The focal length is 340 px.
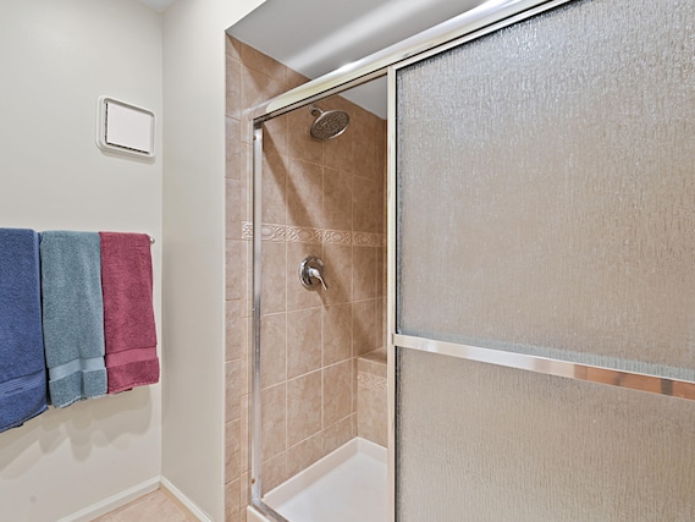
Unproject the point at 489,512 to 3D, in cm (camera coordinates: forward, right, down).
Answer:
(81, 33, 59)

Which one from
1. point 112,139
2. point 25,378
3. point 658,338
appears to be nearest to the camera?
point 658,338

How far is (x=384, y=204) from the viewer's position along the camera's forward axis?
7.47 feet

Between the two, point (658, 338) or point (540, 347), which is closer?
point (658, 338)

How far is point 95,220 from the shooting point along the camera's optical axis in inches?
56.9

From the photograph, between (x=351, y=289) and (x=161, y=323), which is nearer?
(x=161, y=323)

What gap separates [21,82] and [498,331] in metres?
1.81

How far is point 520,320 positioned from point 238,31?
1416 millimetres

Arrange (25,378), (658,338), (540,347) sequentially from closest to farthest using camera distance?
(658,338) → (540,347) → (25,378)

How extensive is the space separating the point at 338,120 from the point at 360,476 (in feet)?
6.11

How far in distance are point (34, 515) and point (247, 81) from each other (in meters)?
1.88

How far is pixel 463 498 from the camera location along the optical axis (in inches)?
33.4

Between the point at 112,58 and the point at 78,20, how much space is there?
0.16 meters

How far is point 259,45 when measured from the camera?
142cm

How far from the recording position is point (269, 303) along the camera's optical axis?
1535 millimetres

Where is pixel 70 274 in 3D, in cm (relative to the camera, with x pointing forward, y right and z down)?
(131, -107, 5)

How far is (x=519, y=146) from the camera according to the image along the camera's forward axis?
754 millimetres

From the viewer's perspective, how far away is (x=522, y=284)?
0.75 m

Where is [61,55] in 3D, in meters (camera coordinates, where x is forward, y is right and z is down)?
(1.34, -1.12, -0.81)

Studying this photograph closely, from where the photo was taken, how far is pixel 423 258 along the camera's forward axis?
0.91 m

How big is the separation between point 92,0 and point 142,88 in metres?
0.35

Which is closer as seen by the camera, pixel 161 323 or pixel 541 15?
pixel 541 15

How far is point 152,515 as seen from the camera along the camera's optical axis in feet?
4.89
